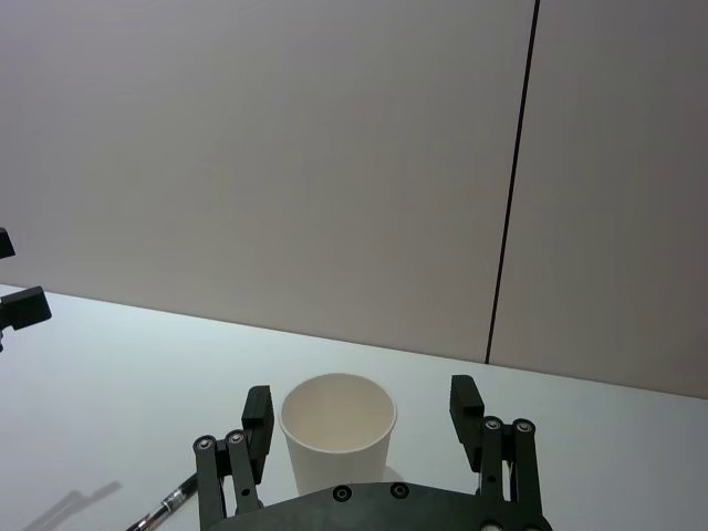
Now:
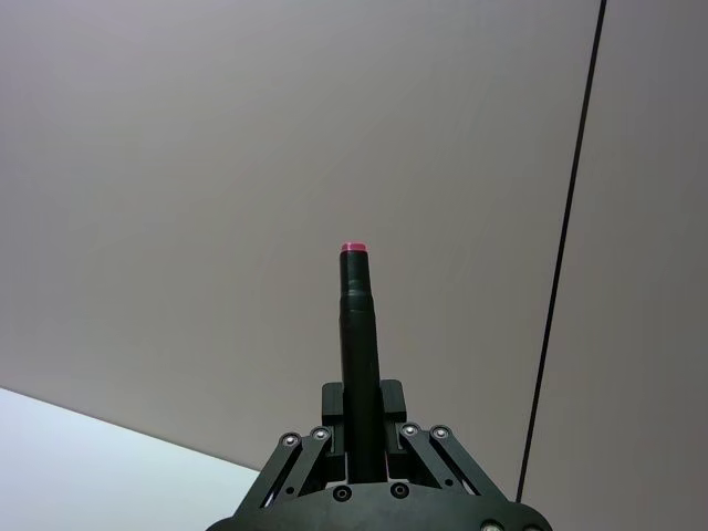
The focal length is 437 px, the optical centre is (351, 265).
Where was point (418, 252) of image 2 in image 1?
[398, 147]
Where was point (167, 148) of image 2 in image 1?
[165, 74]
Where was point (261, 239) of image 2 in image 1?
[264, 149]
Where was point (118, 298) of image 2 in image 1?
[148, 213]
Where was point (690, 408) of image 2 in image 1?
[608, 247]
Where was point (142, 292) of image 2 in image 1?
[168, 206]
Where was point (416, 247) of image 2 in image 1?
[396, 143]
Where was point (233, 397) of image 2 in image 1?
[261, 281]
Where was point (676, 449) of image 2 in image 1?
[597, 277]
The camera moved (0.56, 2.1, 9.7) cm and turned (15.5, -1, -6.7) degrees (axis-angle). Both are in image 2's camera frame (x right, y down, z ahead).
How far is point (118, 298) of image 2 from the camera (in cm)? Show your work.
In image 1: (148, 213)
Lens distortion: small
Corrected for the turn = (148, 213) rotated by (-15.5, 1, 6.7) degrees = (158, 309)
Parallax in x = 158 - 118 = 40 px
Pixels from centre = 158 - 351 = -193 px
Depth = (focal length · move right - pixels from centre · move ahead) / parallax = (437 · 0.56 - (-193) · 9.7) / 40 = (244.72 - (-1872.1)) / 40 = 2116.82 / 40 = 52.9 cm
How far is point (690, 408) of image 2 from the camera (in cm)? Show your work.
In image 1: (608, 247)
Lens distortion: small
Corrected for the turn = (608, 247) rotated by (-15.5, 1, 6.7) degrees = (621, 400)
Parallax in x = 621 - 690 = -69 px
Pixels from centre = 621 - 351 = 270 px
Depth = (focal length · move right - pixels from centre · move ahead) / parallax = (437 · 0.56 - 270 · 9.7) / (-69) = (244.72 - 2619) / (-69) = -2374.28 / (-69) = 34.4 cm
